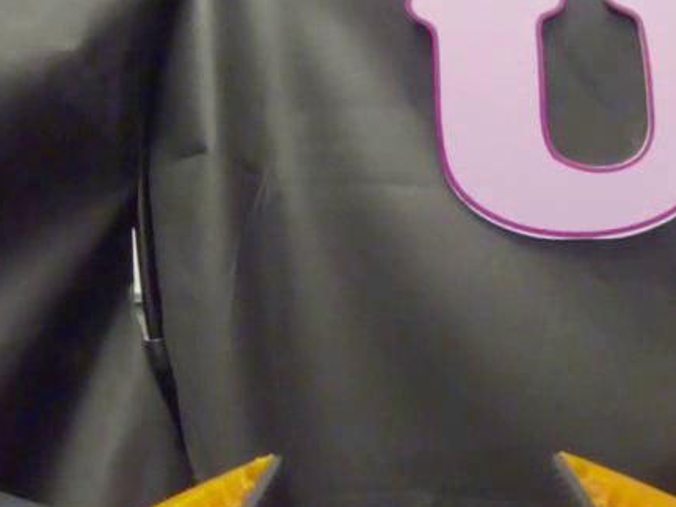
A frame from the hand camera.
The photo places pixel (x=374, y=63) at a depth of 46.2 centimetres.
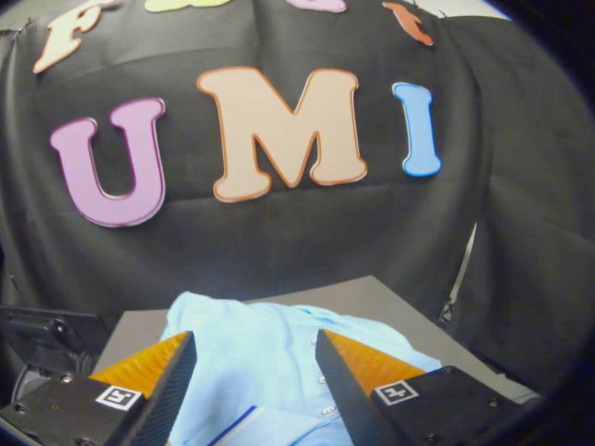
The photo places pixel (x=460, y=281) at a depth of 81.9 centimetres.
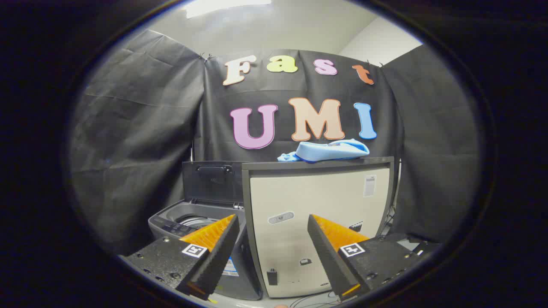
The photo places the tall cream cabinet near (x=328, y=202) at a depth of 28.8 centimetres.
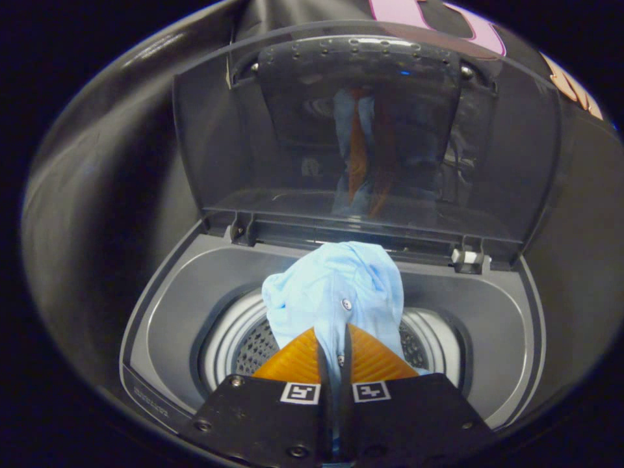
The photo places the top-loading washer near (x=502, y=334) at a depth of 12.1 centimetres.
